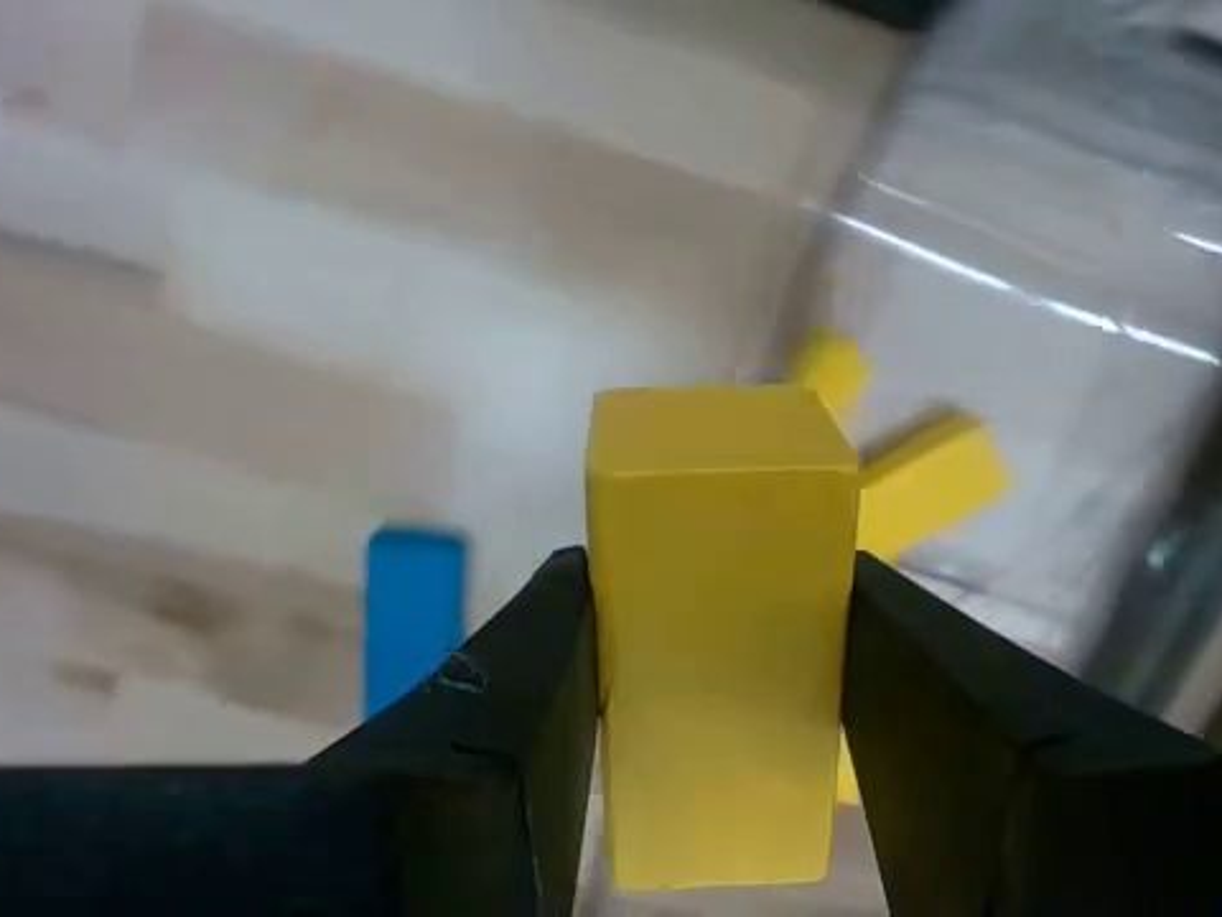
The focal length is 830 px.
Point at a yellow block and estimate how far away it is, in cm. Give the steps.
Location: (833, 368)
Edges: (803, 345), (864, 394)
Apparent span = √((864 - 803)² + (394 - 345)²) = 78 px
Physical span ≈ 2.3 cm
Distance = focal length · physical span / apparent span = 830 · 2.3 / 78 = 24.5 cm
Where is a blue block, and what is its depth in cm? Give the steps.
Location: (413, 559)
Edges: (365, 621), (462, 621)
Apparent span = 462 - 365 = 97 px
Physical span ≈ 3.1 cm
Distance = focal length · physical span / apparent span = 830 · 3.1 / 97 = 26.5 cm
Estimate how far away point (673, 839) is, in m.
0.108
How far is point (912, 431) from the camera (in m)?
0.264
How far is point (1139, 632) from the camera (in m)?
0.280
